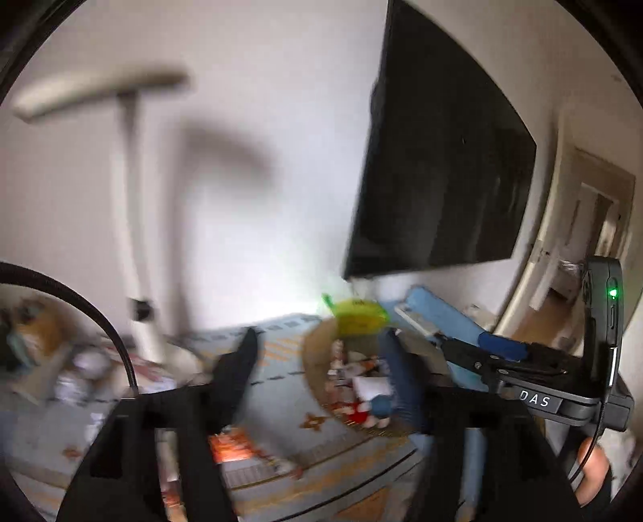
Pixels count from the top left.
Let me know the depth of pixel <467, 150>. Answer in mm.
437 millimeters.
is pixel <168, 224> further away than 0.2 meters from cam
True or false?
True.
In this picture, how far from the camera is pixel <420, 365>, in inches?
3.4 inches.
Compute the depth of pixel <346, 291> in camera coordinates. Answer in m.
0.540 meters.
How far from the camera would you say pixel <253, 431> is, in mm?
290 millimeters.
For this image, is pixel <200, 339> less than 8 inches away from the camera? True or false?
False.
